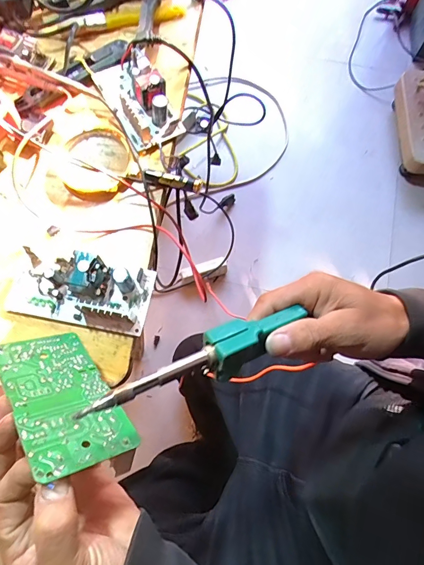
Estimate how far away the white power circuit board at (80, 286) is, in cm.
38.4
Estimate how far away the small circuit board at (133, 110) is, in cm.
45.1
